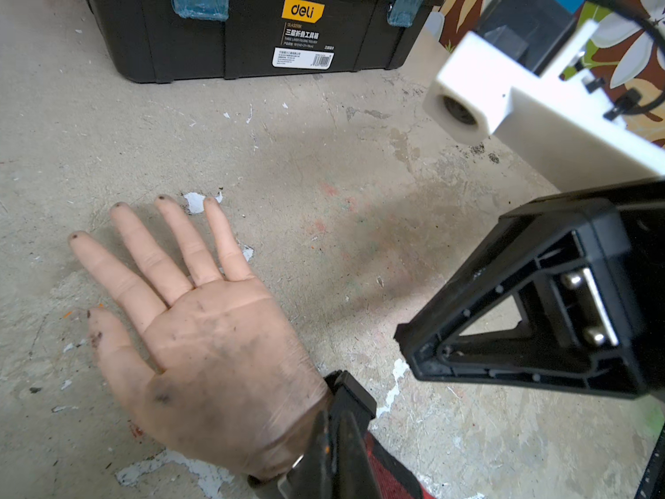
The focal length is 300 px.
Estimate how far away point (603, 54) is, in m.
0.465
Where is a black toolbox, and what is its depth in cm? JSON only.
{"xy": [276, 37], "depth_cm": 32.5}
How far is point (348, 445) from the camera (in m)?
0.078
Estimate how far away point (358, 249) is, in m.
0.283
